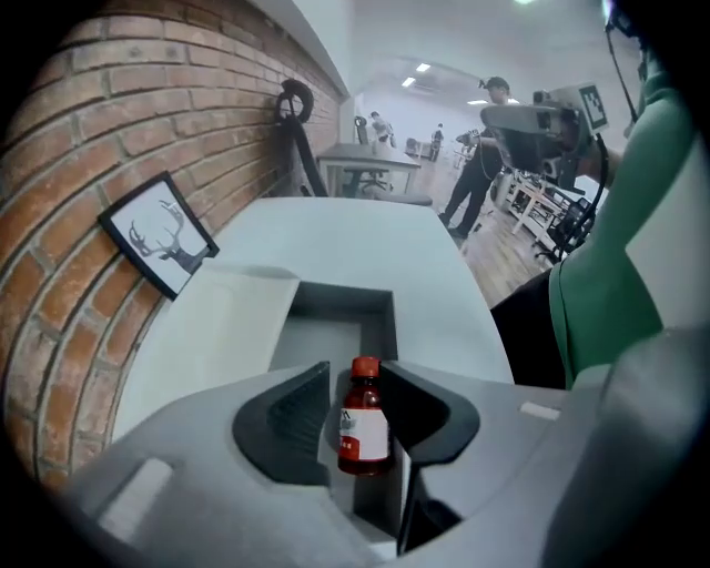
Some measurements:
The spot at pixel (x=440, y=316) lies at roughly 232 millimeters from the camera.
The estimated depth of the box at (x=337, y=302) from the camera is 216 millimeters.
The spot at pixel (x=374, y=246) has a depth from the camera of 341 millimeters.
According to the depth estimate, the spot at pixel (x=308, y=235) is 363 millimeters from the camera.
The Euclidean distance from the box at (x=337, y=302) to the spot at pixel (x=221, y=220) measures 410 millimeters.
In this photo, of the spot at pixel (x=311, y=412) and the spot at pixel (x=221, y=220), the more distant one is the spot at pixel (x=221, y=220).
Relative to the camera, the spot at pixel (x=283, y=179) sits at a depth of 676 millimeters.
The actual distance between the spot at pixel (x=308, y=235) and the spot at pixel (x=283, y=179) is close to 539 millimeters.
